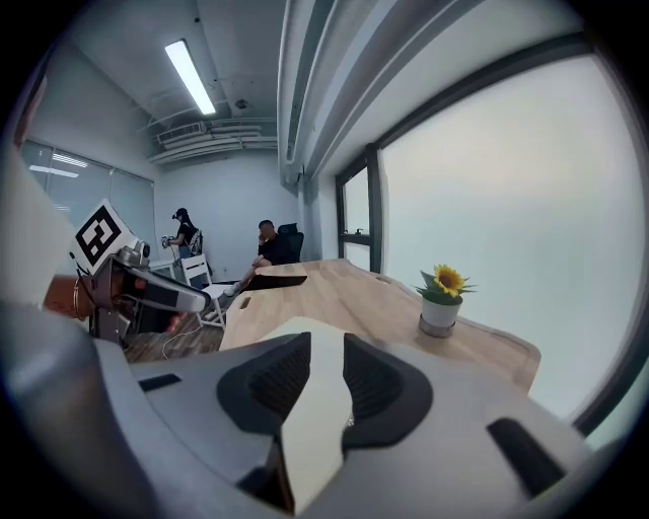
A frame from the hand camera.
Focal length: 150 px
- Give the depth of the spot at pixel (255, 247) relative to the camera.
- 2.92 m
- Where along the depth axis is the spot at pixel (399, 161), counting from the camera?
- 1.03 m
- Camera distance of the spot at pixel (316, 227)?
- 2.43 m
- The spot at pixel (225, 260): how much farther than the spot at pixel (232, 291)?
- 1.26 m
